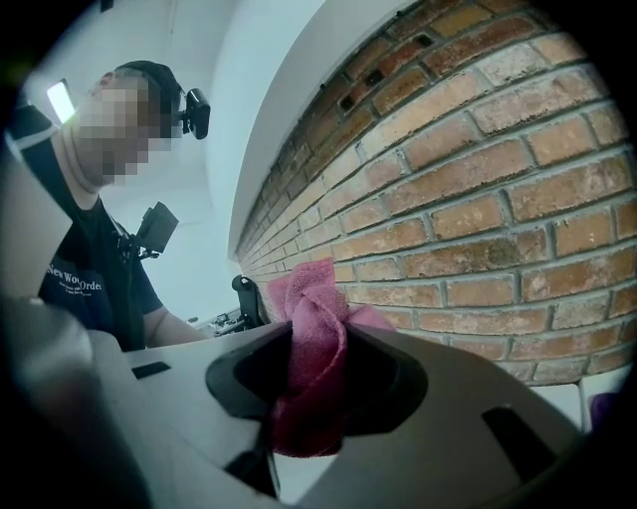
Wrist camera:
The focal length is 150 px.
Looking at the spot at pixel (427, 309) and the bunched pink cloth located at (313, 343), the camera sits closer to the bunched pink cloth located at (313, 343).
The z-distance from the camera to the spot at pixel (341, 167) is 31.2 centimeters.
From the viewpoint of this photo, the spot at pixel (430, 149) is 17.1 centimeters away.
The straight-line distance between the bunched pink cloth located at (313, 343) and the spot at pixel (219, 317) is 193.2 centimeters.
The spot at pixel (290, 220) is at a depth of 55.9 centimeters.
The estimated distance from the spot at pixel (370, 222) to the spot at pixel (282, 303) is 25.5 centimeters.
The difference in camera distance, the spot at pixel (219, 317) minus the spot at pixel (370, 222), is 118.6 centimeters.
